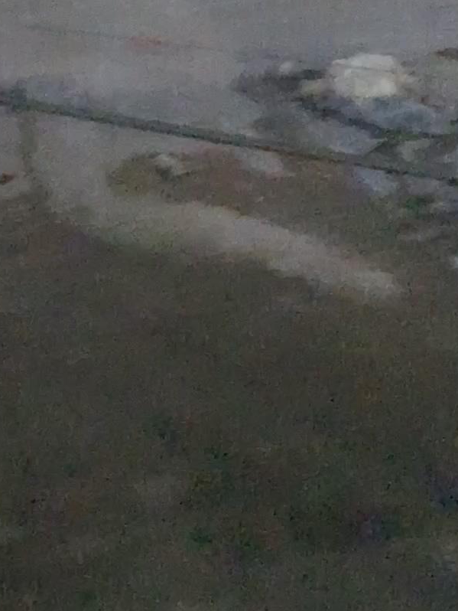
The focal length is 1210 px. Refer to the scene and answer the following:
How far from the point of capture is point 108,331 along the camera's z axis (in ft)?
10.4

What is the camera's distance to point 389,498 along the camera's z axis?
8.43ft

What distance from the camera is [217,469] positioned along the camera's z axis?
2.64 metres

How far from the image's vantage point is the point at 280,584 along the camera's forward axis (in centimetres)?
232

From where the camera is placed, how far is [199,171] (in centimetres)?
423

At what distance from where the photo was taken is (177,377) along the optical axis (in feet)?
9.77

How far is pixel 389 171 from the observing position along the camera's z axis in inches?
163

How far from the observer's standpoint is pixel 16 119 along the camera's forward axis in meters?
4.70

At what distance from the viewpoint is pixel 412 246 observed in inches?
145
